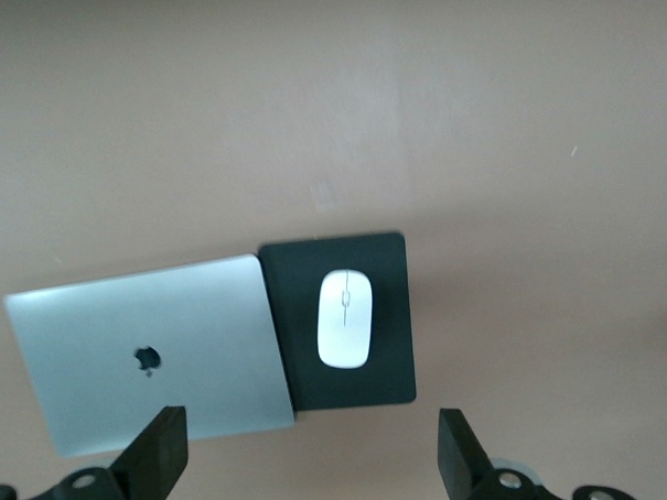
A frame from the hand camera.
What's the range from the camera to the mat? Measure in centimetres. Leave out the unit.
49.3
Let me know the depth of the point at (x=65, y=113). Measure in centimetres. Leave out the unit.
45.8
